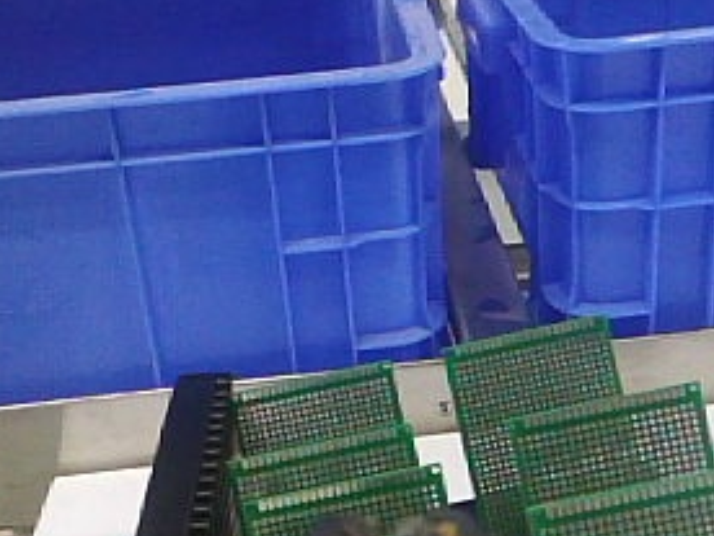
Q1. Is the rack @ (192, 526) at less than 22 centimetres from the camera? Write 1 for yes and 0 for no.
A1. 0

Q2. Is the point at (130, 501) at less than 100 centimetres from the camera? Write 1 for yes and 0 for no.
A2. 1

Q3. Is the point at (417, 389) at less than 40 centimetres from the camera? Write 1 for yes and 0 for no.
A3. 0

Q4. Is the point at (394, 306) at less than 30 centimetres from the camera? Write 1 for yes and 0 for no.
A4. 0

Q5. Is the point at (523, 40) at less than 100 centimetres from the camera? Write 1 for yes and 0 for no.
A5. 1

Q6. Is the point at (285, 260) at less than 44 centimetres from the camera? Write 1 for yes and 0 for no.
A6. 0

